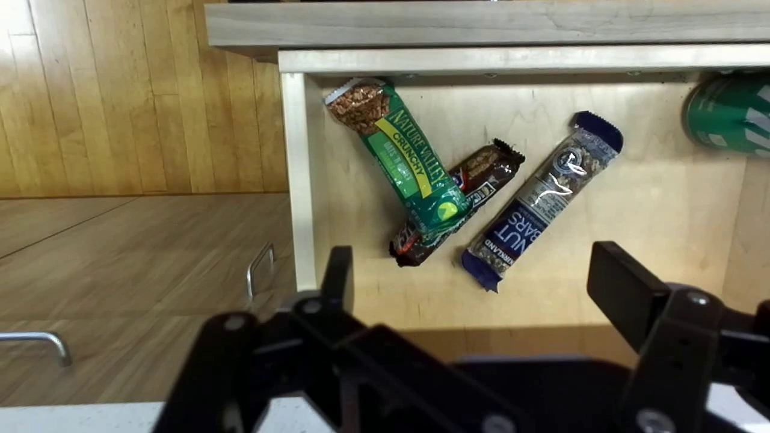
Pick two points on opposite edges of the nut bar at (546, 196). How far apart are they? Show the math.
Physical span ≈ 16.1 cm
Edges: (477, 281), (607, 122)
Span in the image = √((607 - 477)² + (281 - 122)²) = 205 px
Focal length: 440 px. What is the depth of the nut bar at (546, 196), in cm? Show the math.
Depth = focal length · physical span / span in the image = 440 · 16.1 / 205 = 34.6 cm
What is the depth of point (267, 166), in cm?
103.6
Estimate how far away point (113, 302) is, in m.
0.473
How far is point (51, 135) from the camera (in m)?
1.010
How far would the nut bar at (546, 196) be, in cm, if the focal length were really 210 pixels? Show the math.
Depth = focal length · physical span / span in the image = 210 · 16.1 / 205 = 16.5 cm
